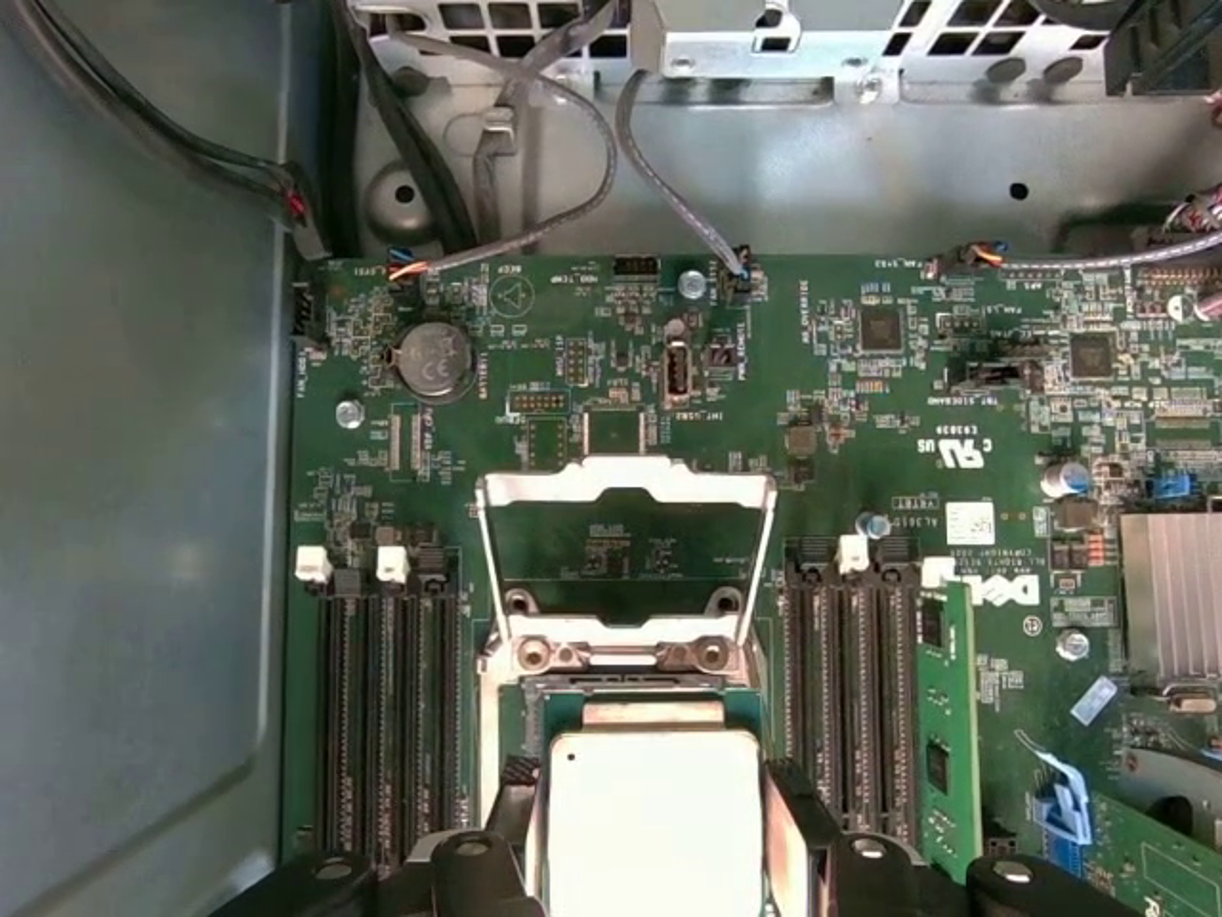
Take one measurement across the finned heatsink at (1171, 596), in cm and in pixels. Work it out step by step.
Real span ≈ 4.3 cm
Opposite edges: (1171, 514), (1171, 681)
Apparent span = 681 − 514 = 167 px
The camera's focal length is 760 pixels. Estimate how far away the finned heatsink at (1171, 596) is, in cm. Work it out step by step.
Depth = focal length × real span / apparent span = 760 × 4.3 / 167 = 19.6 cm
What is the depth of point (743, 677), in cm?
19.6
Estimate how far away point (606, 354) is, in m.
0.208
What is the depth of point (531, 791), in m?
0.132
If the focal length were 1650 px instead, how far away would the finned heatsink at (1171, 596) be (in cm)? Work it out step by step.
Depth = focal length × real span / apparent span = 1650 × 4.3 / 167 = 42.5 cm
